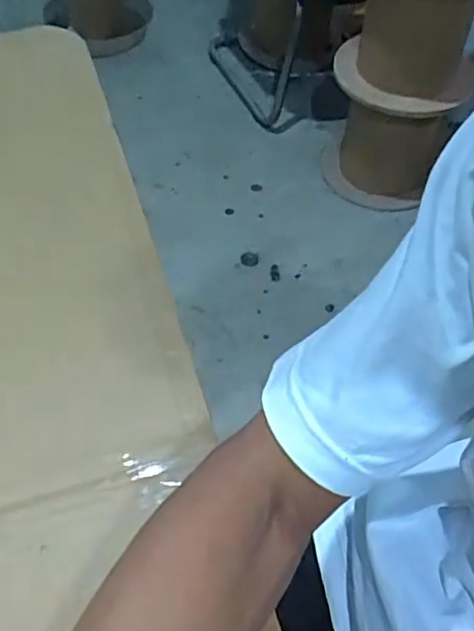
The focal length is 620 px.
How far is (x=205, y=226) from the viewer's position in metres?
1.750

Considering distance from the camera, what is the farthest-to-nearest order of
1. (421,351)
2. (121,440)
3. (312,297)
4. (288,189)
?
(288,189) → (312,297) → (121,440) → (421,351)

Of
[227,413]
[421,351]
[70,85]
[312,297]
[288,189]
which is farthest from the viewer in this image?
[288,189]

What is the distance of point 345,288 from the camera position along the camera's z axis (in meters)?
1.654

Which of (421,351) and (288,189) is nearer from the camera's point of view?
(421,351)

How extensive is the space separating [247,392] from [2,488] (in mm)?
991

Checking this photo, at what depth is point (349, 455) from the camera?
27.9 cm

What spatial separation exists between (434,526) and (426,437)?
0.201m

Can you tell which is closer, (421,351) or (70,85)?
(421,351)

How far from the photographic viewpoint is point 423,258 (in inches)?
10.73

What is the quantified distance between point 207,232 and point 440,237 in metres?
1.487

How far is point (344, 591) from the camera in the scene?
1.559ft

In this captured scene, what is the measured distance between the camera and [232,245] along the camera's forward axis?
1.721 m

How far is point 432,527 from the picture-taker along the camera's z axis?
444mm

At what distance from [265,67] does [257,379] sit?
1214 mm

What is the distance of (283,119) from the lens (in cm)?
209.0

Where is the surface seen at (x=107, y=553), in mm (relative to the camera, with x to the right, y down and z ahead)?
(-91, 167, 429)

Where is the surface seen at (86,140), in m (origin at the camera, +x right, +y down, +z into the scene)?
(-0.213, -0.246, 0.921)

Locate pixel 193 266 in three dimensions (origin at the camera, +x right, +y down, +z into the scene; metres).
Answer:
(-0.112, -0.124, 1.642)

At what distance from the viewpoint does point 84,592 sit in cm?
41.3

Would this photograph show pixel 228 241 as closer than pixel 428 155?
Yes

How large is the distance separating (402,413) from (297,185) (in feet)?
5.552

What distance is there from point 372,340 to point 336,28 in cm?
219.3
